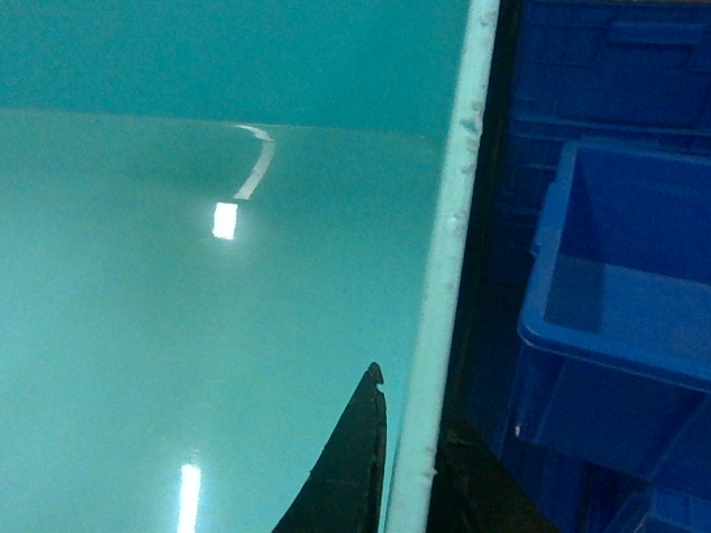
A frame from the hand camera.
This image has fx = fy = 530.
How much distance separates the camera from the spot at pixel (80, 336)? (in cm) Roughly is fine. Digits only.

17

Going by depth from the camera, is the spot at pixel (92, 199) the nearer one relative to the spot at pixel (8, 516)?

no

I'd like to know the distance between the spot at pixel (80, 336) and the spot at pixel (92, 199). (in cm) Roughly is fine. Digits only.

5

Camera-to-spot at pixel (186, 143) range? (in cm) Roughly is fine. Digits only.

19

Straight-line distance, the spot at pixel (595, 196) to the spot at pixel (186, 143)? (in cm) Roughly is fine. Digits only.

62

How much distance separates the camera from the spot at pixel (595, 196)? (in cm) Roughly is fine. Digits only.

68

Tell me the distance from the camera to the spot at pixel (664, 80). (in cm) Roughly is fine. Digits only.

70

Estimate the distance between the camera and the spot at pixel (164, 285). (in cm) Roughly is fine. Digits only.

18

